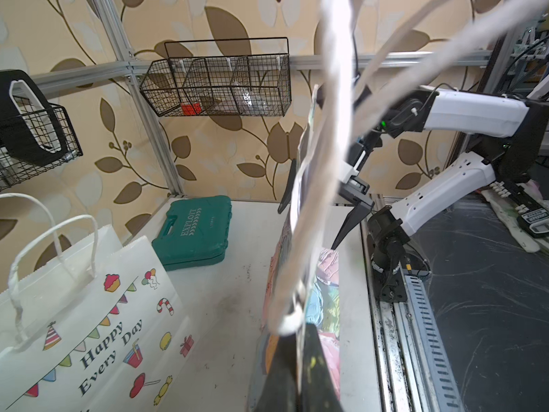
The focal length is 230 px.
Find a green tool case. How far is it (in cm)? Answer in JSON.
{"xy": [189, 243], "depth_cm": 60.3}
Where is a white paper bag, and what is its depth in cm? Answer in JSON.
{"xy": [104, 359], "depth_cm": 29.1}
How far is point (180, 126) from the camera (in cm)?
80.5
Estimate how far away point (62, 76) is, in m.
0.512
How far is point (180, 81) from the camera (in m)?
0.682
